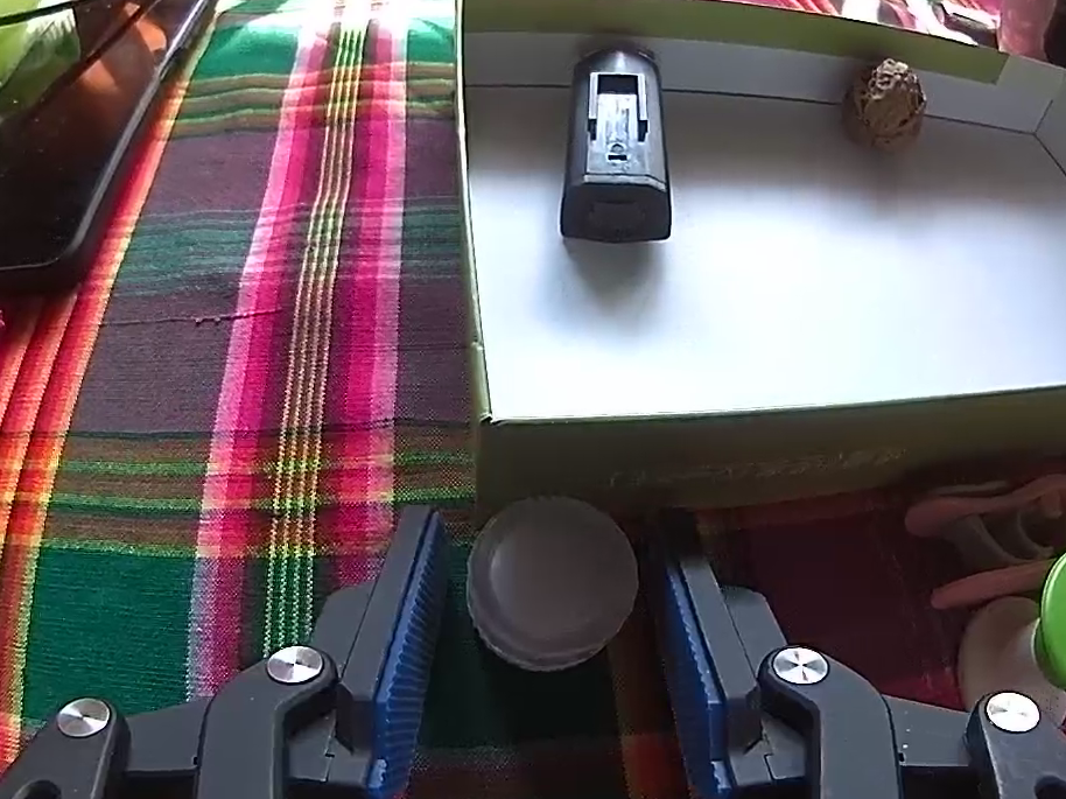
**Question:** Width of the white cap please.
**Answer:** 2.7 centimeters.

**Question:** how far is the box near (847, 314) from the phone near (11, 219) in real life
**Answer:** 22.4 centimeters.

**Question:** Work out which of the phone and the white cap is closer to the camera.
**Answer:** The white cap.

